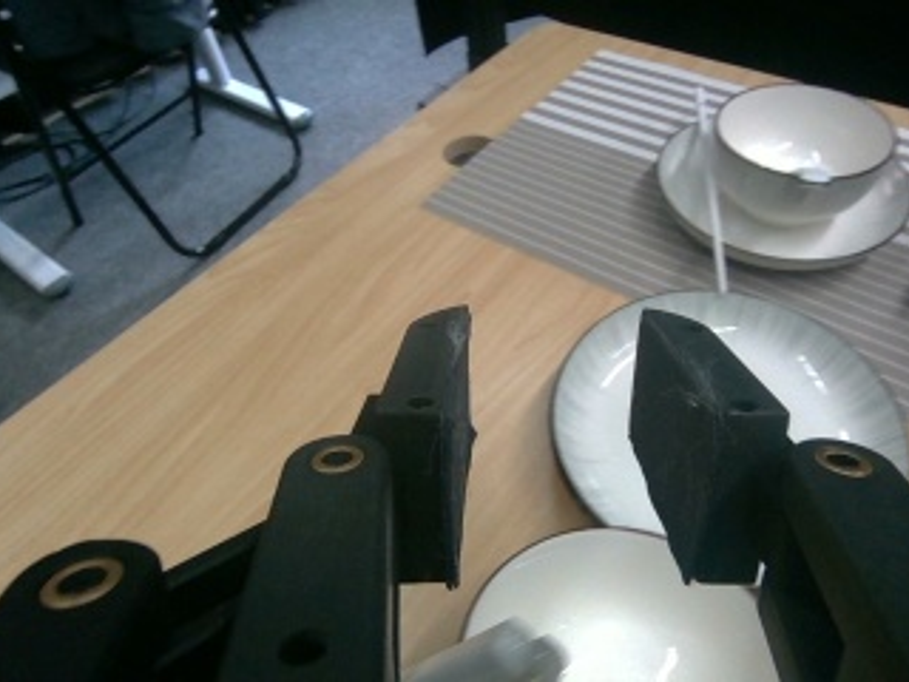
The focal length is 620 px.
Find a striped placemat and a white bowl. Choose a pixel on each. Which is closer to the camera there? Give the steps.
Striped placemat: at (558, 191), depth ≈ 50.9 cm
White bowl: at (805, 137), depth ≈ 45.4 cm
Comparison: 45.4 < 50.9
Closer: white bowl
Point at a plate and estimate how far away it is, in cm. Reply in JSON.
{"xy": [816, 376], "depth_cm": 35.2}
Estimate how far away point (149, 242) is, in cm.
146.3
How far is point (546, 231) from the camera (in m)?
0.48
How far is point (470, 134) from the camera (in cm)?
57.3
